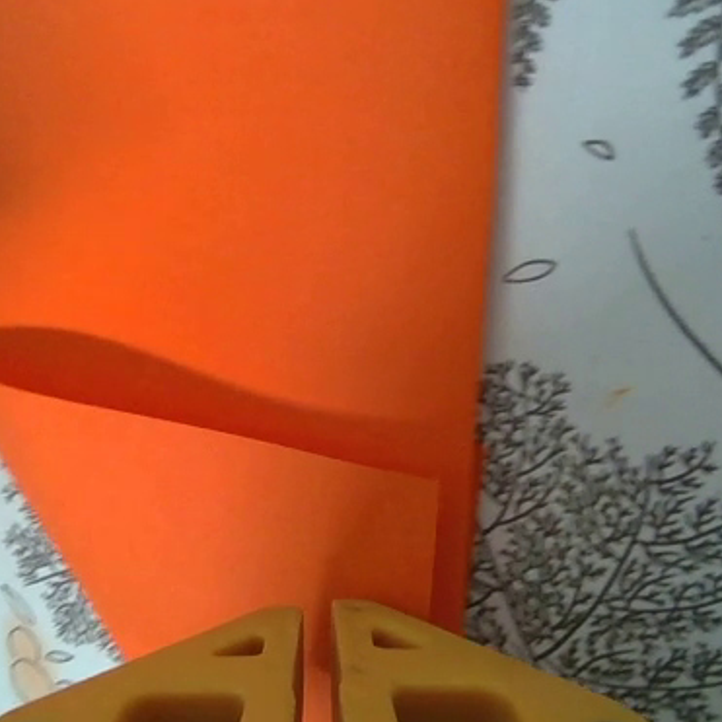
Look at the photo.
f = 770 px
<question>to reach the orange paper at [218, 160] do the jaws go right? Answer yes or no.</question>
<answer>No.</answer>
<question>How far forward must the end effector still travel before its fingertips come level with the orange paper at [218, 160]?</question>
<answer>3.6 centimeters in the pointing direction.</answer>
